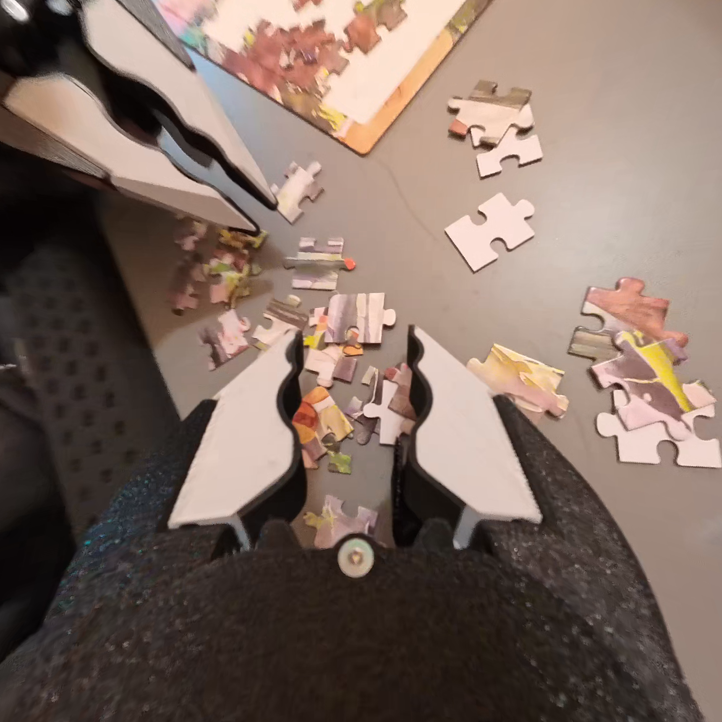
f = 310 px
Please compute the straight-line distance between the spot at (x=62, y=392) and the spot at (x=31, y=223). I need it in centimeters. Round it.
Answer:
Looks like 17 centimeters.
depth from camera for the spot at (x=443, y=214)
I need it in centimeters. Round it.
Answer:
Looks like 18 centimeters.
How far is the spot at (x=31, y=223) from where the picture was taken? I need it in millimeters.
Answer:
Roughly 273 millimeters from the viewpoint.
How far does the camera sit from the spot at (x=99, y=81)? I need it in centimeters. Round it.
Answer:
Looks like 14 centimeters.
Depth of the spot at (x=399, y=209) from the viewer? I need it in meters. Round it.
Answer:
Its depth is about 0.19 meters.
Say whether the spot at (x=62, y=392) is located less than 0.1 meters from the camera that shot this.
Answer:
no
